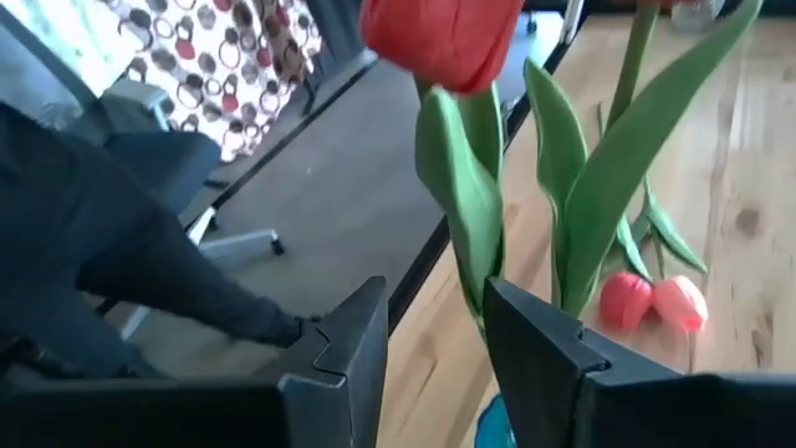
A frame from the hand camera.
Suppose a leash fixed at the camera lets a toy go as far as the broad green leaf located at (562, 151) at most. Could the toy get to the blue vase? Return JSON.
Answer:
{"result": "no"}
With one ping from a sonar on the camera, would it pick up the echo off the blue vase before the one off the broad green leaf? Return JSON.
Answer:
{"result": "no"}
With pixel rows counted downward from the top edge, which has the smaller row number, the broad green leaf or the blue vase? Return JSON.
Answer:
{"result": "the broad green leaf"}
